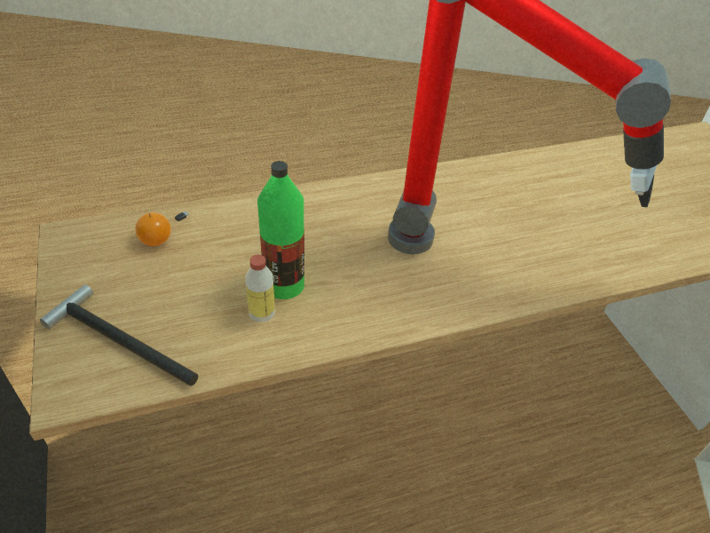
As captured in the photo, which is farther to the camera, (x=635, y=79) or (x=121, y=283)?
(x=121, y=283)

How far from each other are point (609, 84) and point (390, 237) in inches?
22.55

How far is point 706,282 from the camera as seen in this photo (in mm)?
2023

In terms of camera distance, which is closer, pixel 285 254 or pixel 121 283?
pixel 285 254

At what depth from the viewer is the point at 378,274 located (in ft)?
4.465

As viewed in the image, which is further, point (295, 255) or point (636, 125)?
point (295, 255)

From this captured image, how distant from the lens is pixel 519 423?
2.162 metres

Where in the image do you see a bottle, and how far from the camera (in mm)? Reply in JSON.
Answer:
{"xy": [282, 232], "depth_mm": 1160}

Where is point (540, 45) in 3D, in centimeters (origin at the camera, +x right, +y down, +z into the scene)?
(30.9, -36.8, 102.0)

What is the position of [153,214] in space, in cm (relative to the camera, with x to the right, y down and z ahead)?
(-44.7, -11.5, 135.9)

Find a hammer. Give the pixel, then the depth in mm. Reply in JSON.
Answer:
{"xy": [114, 334], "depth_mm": 1174}

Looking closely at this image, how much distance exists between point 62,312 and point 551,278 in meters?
1.038

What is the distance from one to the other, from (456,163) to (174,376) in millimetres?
954

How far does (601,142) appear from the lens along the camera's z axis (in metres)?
1.793

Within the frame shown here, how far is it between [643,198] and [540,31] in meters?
0.402

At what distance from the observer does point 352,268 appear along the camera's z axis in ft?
4.490

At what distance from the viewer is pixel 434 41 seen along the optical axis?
107.8cm

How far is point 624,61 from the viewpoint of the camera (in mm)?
1003

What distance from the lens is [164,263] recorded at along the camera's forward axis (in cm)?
135.0
